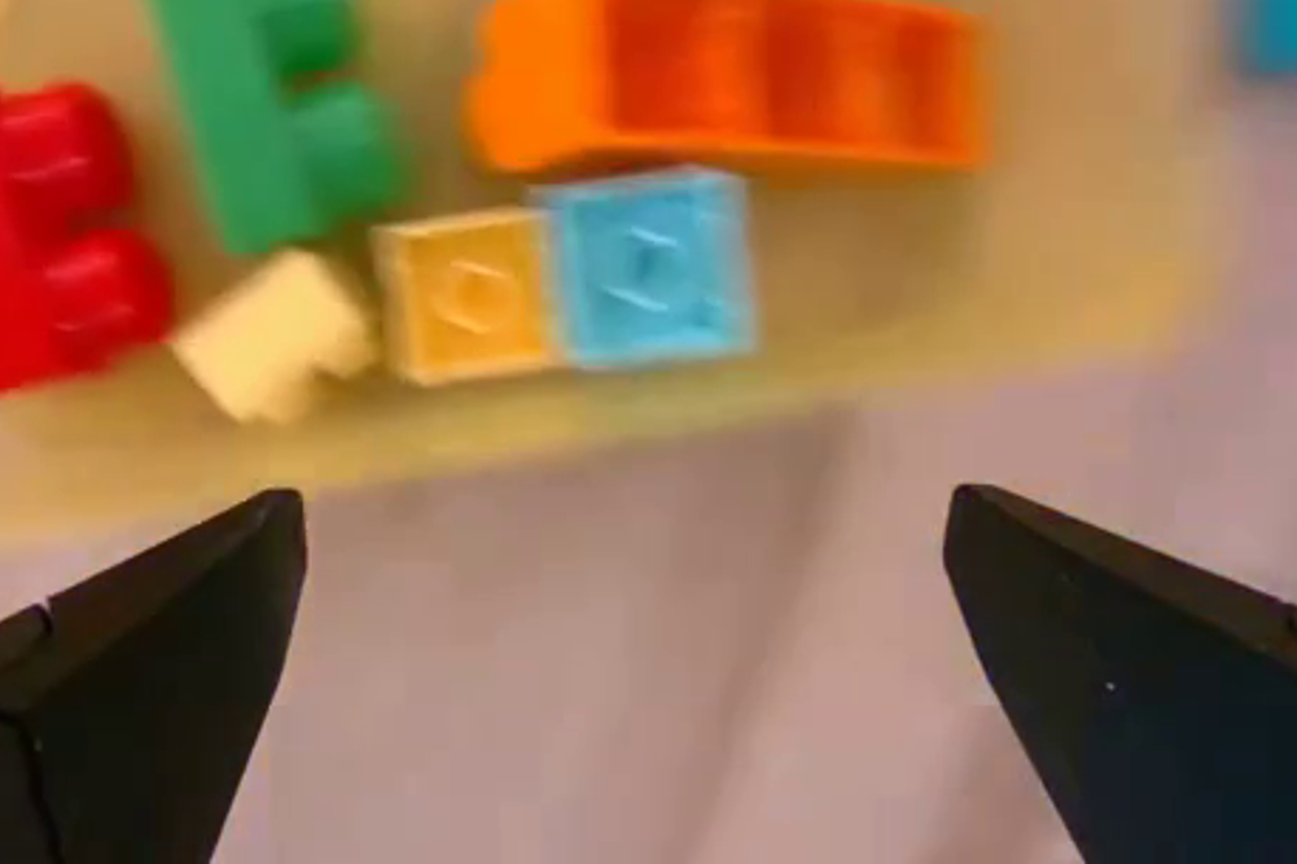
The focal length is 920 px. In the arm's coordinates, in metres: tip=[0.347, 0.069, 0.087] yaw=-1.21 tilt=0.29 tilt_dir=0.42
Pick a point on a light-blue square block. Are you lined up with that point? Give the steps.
Light-blue square block: pixel (647, 270)
Spot straight below the gripper: (602, 420)
Gap right in the picture ≈ 0.006 m
Gap up in the picture ≈ 0.033 m
Picture right, in the arm's axes = (cos(yaw), sin(yaw)) = (cos(-1.21), sin(-1.21)) = (0.353, -0.936)
Picture up, in the arm's axes = (-sin(yaw), cos(yaw)) = (0.936, 0.353)
Move = gap right × picture right + gap up × picture up = 0.006 × (0.353, -0.936) + 0.033 × (0.936, 0.353) = (0.033, 0.006) m
Goal = tip + move = (0.347, 0.069) + (0.033, 0.006) = (0.380, 0.075) m
Distance to move = √(0.033² + 0.006²) = 0.034 m
Lined up (within 0.02 m)? 0.034 ≥ 0.02, so no
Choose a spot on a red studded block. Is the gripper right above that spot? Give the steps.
Red studded block: pixel (24, 228)
Spot straight below the gripper: (602, 420)
Gap right in the picture ≈ -0.119 m
Gap up in the picture ≈ 0.043 m
Picture right, in the arm's axes = (cos(yaw), sin(yaw)) = (cos(-1.21), sin(-1.21)) = (0.353, -0.936)
Picture up, in the arm's axes = (-sin(yaw), cos(yaw)) = (0.936, 0.353)
Move = gap right × picture right + gap up × picture up = -0.119 × (0.353, -0.936) + 0.043 × (0.936, 0.353) = (-0.002, 0.127) m
Goal = tip + move = (0.347, 0.069) + (-0.002, 0.127) = (0.345, 0.196) m
Distance to move = √((-0.002)² + 0.127²) = 0.127 m
Lined up (within 0.02 m)? 0.127 ≥ 0.02, so no
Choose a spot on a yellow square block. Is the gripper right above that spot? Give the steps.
Yellow square block: pixel (465, 296)
Spot straight below the gripper: (602, 420)
Gap right in the picture ≈ -0.028 m
Gap up in the picture ≈ 0.029 m
Picture right, in the arm's axes = (cos(yaw), sin(yaw)) = (cos(-1.21), sin(-1.21)) = (0.353, -0.936)
Picture up, in the arm's axes = (-sin(yaw), cos(yaw)) = (0.936, 0.353)
Move = gap right × picture right + gap up × picture up = -0.028 × (0.353, -0.936) + 0.029 × (0.936, 0.353) = (0.017, 0.036) m
Goal = tip + move = (0.347, 0.069) + (0.017, 0.036) = (0.364, 0.105) m
Distance to move = √(0.017² + 0.036²) = 0.040 m
Lined up (within 0.02 m)? 0.040 ≥ 0.02, so no
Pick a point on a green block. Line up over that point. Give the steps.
Green block: pixel (264, 77)
Spot straight below the gripper: (602, 420)
Gap right in the picture ≈ -0.067 m
Gap up in the picture ≈ 0.071 m
Picture right, in the arm's axes = (cos(yaw), sin(yaw)) = (cos(-1.21), sin(-1.21)) = (0.353, -0.936)
Picture up, in the arm's axes = (-sin(yaw), cos(yaw)) = (0.936, 0.353)
Move = gap right × picture right + gap up × picture up = -0.067 × (0.353, -0.936) + 0.071 × (0.936, 0.353) = (0.043, 0.088) m
Goal = tip + move = (0.347, 0.069) + (0.043, 0.088) = (0.390, 0.157) m
Distance to move = √(0.043² + 0.088²) = 0.098 m
Lined up before moving (within 0.02 m)? 0.098 ≥ 0.02, so no
